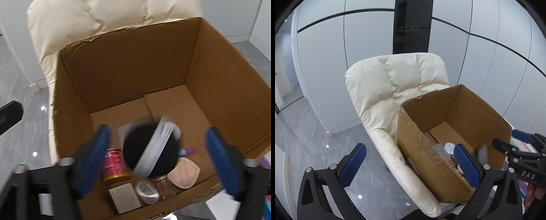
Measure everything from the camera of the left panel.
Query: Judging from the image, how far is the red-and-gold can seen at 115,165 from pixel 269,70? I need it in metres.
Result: 1.365 metres
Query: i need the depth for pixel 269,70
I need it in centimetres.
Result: 101.5 centimetres
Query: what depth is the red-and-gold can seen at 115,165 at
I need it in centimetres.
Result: 30.9 centimetres
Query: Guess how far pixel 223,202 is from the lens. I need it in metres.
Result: 0.260 metres
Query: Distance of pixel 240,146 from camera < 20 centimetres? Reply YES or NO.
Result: NO
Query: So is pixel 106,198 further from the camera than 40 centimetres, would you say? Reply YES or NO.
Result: NO
